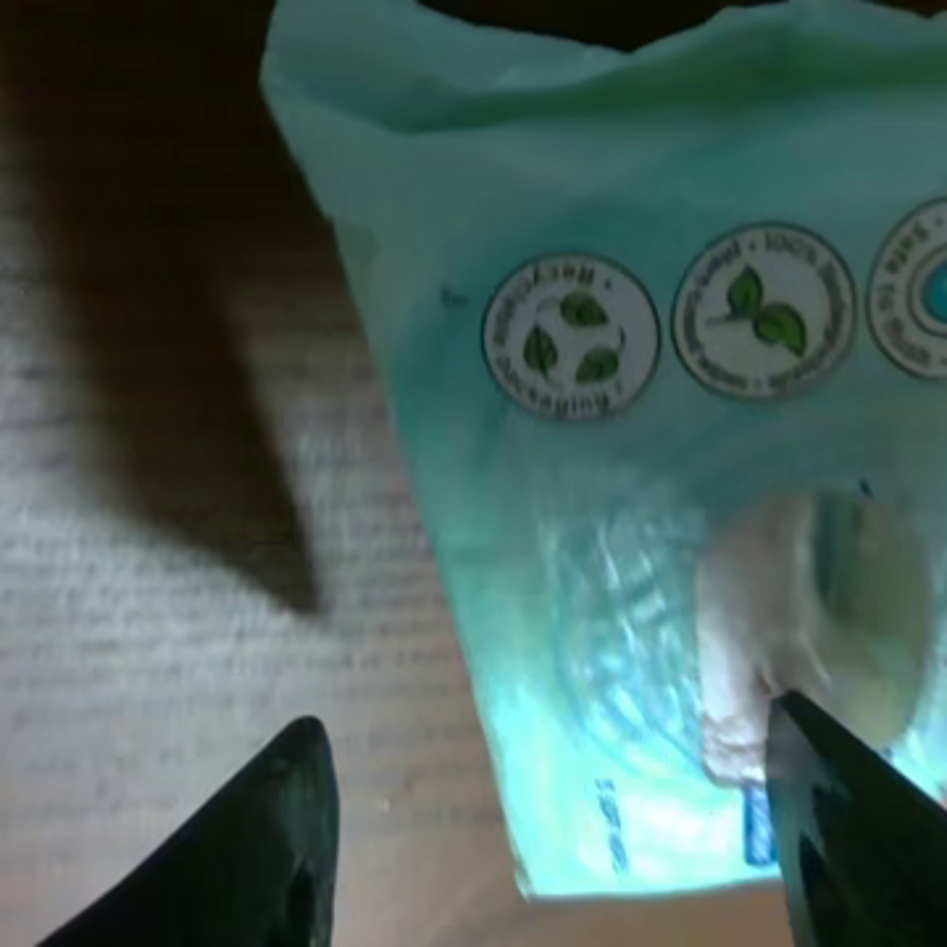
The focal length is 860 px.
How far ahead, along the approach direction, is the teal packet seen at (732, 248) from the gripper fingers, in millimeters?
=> Around 18 mm forward.
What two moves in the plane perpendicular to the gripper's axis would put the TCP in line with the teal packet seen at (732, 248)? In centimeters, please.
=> The gripper should go 2.1 cm right and 5.5 cm up.
